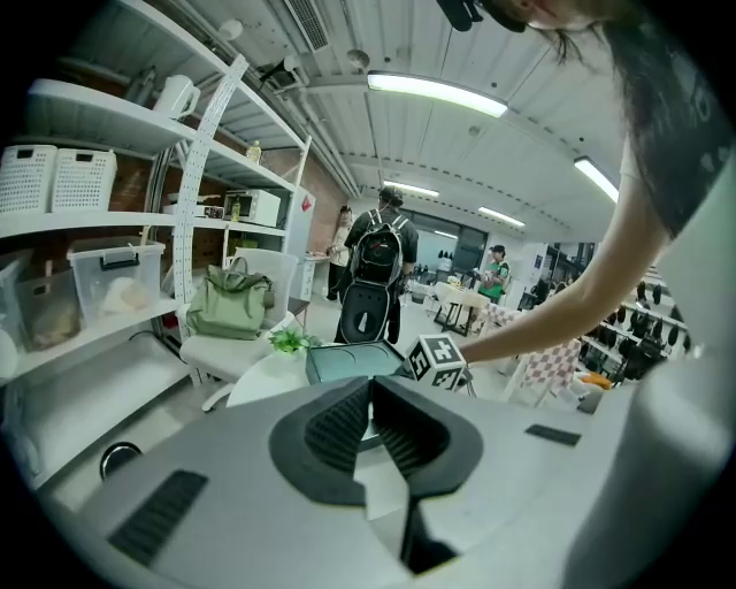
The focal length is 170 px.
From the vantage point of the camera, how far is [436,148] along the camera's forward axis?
2.173m

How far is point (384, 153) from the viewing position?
2705 mm

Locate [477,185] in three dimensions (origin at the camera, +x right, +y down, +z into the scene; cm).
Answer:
(214.2, -207.4, 276.8)

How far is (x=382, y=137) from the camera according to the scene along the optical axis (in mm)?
2222

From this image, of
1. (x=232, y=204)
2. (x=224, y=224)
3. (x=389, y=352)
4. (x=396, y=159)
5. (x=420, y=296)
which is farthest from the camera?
(x=420, y=296)

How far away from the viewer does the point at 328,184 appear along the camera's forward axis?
3208mm

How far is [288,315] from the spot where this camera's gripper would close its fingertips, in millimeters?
884

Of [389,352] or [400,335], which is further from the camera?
[400,335]

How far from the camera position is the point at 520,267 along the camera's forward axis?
3963 mm

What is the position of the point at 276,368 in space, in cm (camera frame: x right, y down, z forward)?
(-24.0, 20.3, 40.1)

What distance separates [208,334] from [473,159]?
3656mm

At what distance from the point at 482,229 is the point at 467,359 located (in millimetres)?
4994

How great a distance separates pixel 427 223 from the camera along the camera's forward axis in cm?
421.9

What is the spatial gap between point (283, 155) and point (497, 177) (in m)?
3.399

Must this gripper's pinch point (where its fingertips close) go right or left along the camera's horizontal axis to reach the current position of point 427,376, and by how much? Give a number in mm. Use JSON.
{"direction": "right", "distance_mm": 81}

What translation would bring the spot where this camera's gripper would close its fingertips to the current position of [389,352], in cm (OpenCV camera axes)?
(5.1, 12.2, 36.9)

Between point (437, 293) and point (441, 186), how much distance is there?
2.394 m

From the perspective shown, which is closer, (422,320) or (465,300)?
(465,300)

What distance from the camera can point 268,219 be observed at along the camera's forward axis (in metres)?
1.215

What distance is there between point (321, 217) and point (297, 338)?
3.443 metres

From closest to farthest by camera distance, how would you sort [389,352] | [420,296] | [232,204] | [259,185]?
[389,352] < [232,204] < [259,185] < [420,296]

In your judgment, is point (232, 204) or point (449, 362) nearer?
point (449, 362)

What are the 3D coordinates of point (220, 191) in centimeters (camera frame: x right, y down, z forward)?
(-130.1, -87.7, 111.9)

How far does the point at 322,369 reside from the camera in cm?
35.3

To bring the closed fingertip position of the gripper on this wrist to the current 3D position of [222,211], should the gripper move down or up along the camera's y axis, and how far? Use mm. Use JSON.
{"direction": "up", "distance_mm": 562}

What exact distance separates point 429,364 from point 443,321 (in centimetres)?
298.1

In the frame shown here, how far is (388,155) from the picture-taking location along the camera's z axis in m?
2.762
